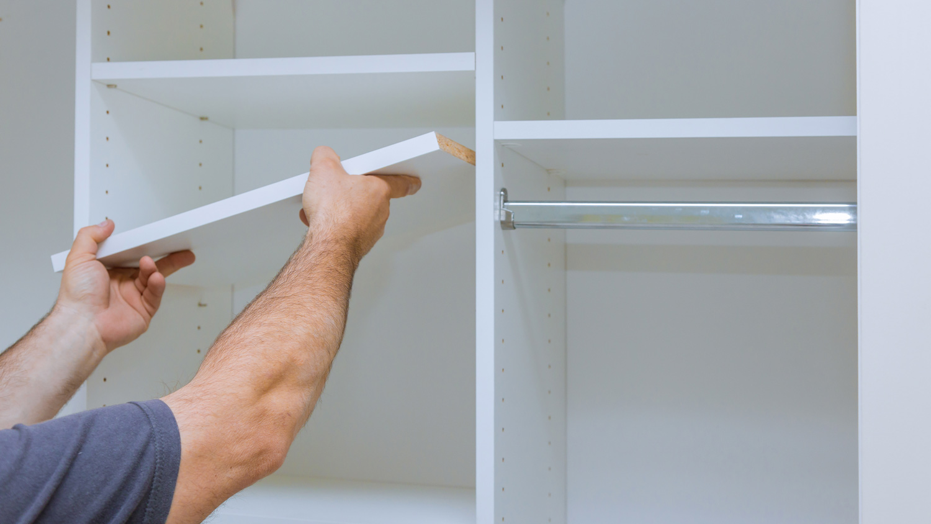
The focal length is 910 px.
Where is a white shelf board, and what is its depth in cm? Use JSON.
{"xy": [275, 218], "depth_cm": 106.8}
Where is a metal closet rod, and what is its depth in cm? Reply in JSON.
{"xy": [674, 214], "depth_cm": 105.8}
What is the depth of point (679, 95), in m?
1.37
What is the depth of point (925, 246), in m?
0.75
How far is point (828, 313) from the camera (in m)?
1.33
